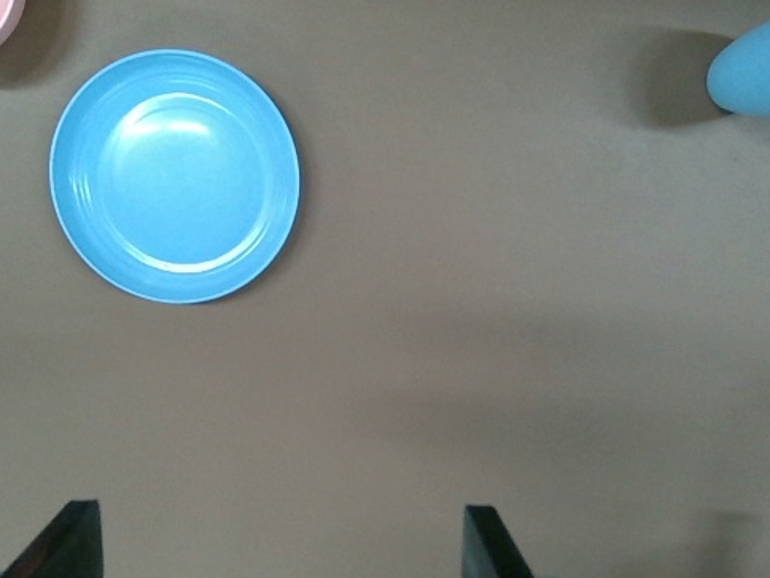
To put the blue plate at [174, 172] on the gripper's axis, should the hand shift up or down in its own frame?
up

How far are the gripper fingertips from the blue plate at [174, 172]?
396 mm

